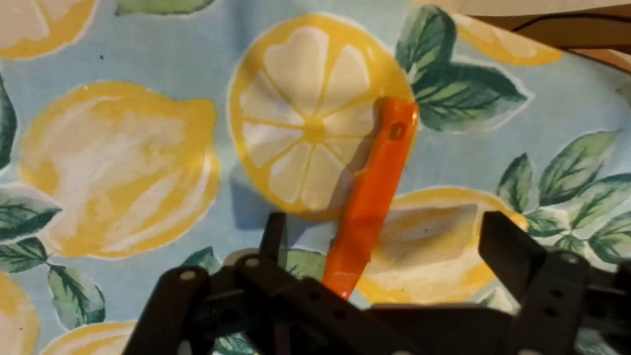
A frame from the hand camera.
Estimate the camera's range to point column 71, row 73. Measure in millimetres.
Looks like 127 mm.
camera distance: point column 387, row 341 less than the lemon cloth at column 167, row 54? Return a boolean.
True
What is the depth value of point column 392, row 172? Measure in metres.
The depth is 0.149 m.
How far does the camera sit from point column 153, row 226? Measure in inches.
I'd say 6.1 in.
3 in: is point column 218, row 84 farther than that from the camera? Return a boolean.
True
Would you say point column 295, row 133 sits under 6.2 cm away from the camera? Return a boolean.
False
